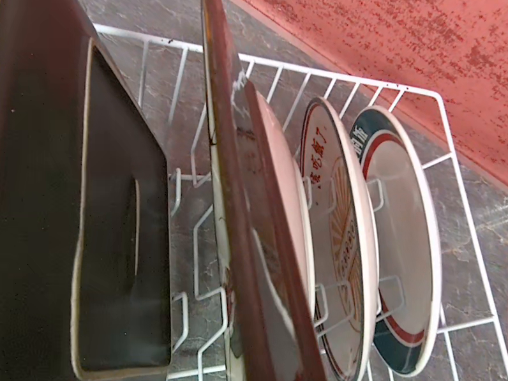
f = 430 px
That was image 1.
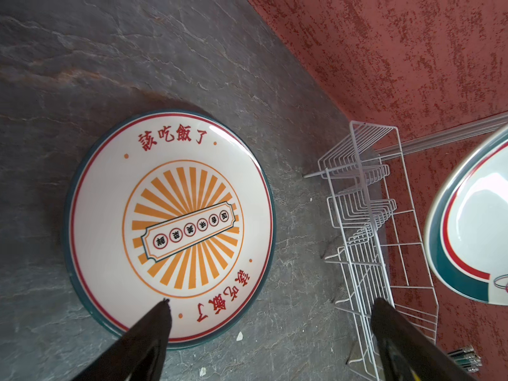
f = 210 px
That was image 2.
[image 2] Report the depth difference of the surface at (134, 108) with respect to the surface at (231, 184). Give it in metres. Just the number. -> -0.051
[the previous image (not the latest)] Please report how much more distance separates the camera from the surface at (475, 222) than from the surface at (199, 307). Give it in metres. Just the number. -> 0.164
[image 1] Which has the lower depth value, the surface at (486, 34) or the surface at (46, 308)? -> surface at (46, 308)
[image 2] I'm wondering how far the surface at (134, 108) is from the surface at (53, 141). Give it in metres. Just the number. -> 0.069
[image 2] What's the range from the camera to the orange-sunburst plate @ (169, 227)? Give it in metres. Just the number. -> 0.209
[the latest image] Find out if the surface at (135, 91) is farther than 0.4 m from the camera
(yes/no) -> no
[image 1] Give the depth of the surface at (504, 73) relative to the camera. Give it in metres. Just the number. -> 0.472
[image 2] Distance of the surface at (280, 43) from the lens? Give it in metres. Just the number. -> 0.419
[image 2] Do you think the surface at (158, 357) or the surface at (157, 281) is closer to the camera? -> surface at (158, 357)
